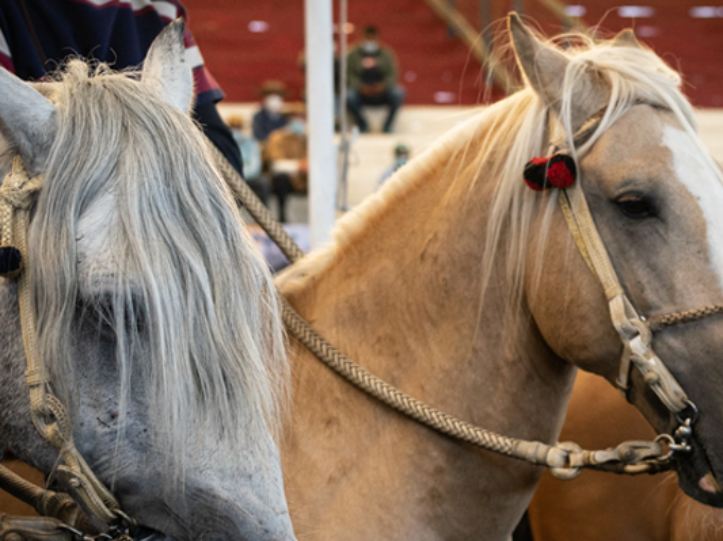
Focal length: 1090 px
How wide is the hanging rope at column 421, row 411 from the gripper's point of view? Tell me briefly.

About 0.02 metres, judging by the image.

